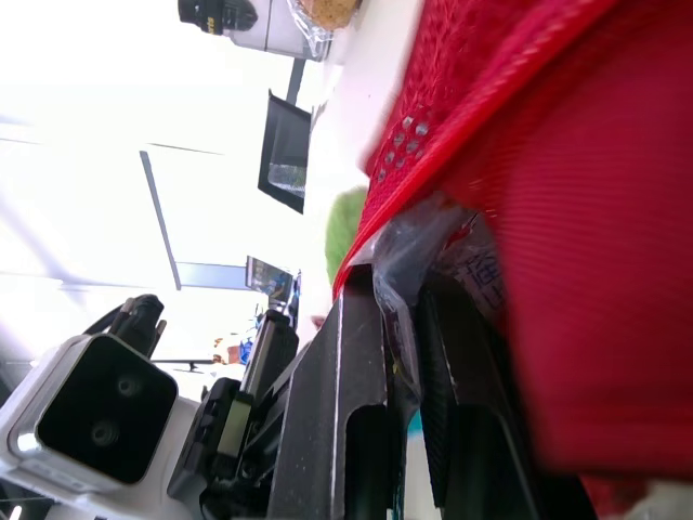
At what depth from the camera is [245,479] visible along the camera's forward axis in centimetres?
13.1

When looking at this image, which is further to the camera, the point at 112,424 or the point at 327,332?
the point at 112,424

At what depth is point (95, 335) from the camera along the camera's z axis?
143 millimetres

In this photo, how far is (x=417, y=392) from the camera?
0.067m

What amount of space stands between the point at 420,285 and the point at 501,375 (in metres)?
0.021

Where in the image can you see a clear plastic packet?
(404, 250)

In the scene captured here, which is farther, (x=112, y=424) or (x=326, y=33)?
(x=326, y=33)

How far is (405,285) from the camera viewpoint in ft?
0.250

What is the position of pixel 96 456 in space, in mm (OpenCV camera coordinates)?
(-77, 60, 128)

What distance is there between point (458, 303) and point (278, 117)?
0.929 metres

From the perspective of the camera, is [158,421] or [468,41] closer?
[468,41]

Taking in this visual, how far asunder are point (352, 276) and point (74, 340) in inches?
4.64

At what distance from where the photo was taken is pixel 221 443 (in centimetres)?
13.5

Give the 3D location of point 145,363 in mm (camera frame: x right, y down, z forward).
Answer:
(-74, 37, 153)

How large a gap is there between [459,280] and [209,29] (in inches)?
27.49

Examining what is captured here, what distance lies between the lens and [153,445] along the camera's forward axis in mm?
144

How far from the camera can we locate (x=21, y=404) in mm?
128

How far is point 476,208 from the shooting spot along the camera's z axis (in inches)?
2.78
